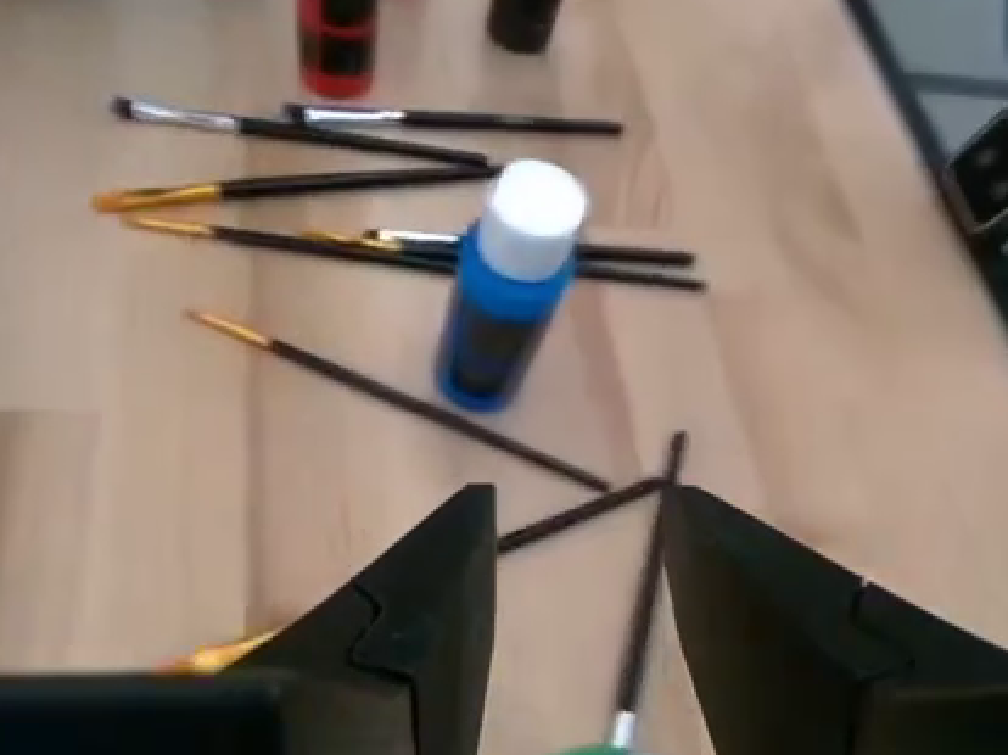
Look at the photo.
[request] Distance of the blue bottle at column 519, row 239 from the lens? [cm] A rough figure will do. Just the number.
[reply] 20
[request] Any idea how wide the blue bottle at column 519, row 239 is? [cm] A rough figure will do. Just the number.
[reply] 3
